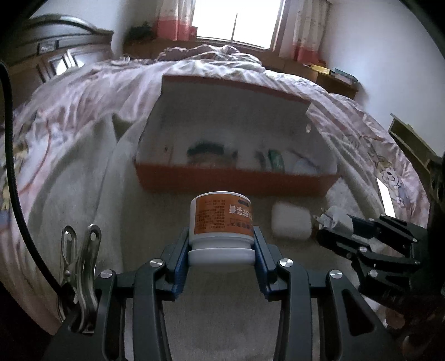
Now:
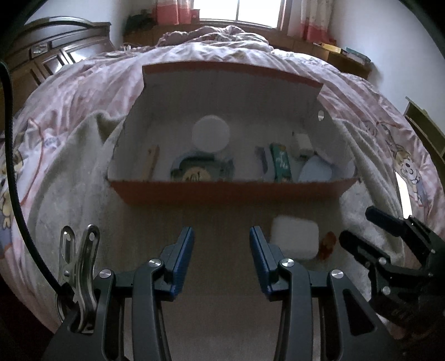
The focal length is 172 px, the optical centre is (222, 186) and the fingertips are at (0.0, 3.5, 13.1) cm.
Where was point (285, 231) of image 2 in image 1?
[282, 214]
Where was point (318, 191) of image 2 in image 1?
[307, 184]
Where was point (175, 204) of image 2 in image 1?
[189, 188]
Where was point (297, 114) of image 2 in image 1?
[288, 126]
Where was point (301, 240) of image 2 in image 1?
[296, 223]
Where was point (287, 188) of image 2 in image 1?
[283, 179]
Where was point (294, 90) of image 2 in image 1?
[285, 106]
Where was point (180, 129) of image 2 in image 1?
[187, 133]
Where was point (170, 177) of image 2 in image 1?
[186, 164]
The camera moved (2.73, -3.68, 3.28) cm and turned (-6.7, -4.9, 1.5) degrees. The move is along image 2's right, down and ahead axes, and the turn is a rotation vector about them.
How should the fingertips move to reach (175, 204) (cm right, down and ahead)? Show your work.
Match in image 1: (189, 188)
Lens distortion: small
Without the rotation = (189, 188) rotated by (6.7, 4.9, -1.5) degrees = (204, 169)
Disparity in y = 169 - 204 = -35 px
Pixels from centre = 169 - 186 = -17 px
Depth = (focal length * move down - pixels from centre * move ahead) / disparity = (172 * (-3.68) - (-17) * 3.28) / (-35) = (-632.96 - (-55.76)) / (-35) = -577.2 / (-35) = 16.5 cm
Right of the camera: about -4.7 cm
Down from the camera: about 1.8 cm
From the fingertips = (right, down, depth) - fingertips = (-4.7, 1.8, 16.5) - (0.0, 3.5, 13.1) = (-4.7, -1.7, 3.4) cm
Between the fingers? no
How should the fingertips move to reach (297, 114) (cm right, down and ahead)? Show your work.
Match in image 1: (288, 126)
Lens distortion: too large to triangulate
Estimated depth: about 26.8 cm
Right of the camera: about 13.5 cm
Down from the camera: about -13.1 cm
From the fingertips = (right, down, depth) - fingertips = (13.5, -13.1, 26.8) - (0.0, 3.5, 13.1) = (13.5, -16.6, 13.7) cm
Between the fingers? no
